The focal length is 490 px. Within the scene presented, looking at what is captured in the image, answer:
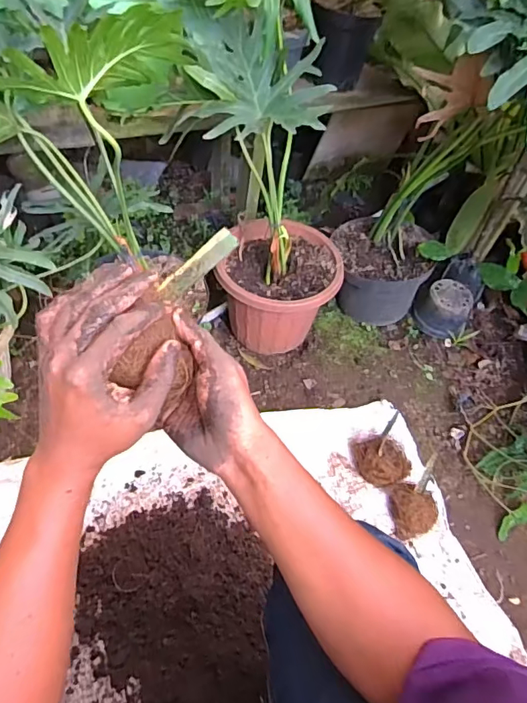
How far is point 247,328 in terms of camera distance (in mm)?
1160

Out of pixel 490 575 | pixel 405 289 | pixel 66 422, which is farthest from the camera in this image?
pixel 405 289

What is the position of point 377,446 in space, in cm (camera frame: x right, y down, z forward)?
(22.8, 19.0, 97.8)

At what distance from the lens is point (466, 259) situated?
1.401 meters

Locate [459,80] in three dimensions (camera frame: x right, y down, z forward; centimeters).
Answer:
(36.2, -50.0, 90.1)

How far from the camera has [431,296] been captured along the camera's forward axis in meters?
1.299

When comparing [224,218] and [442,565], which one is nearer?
[442,565]

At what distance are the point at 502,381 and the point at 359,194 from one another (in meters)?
0.906

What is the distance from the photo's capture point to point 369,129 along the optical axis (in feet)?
5.450

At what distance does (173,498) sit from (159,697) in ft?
1.047

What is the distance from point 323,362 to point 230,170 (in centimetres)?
69.6

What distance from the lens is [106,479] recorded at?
950mm

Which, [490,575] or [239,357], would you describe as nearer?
[490,575]

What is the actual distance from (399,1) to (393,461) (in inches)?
44.61

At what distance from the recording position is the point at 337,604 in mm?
378

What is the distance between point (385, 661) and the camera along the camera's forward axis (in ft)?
1.190

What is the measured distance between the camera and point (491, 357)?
4.335 feet

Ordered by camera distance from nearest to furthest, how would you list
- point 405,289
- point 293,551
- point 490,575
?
point 293,551 → point 490,575 → point 405,289

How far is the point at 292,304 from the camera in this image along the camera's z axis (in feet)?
3.488

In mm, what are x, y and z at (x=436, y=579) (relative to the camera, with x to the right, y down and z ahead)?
(330, 436, 933)

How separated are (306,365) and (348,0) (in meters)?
0.908

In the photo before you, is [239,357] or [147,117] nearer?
[147,117]

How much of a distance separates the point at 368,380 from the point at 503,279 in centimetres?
49.9
